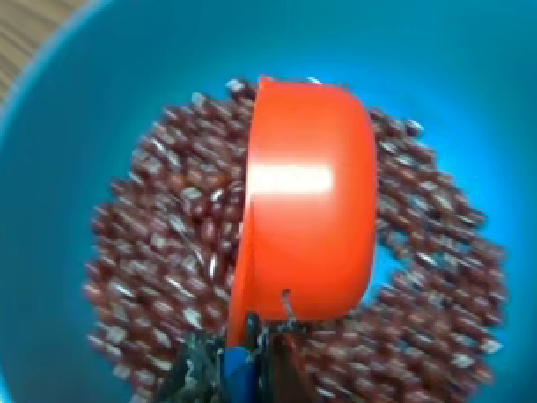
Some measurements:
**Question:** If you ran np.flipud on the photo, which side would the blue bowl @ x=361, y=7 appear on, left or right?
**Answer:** Right

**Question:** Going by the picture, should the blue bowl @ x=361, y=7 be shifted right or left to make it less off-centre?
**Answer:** Left

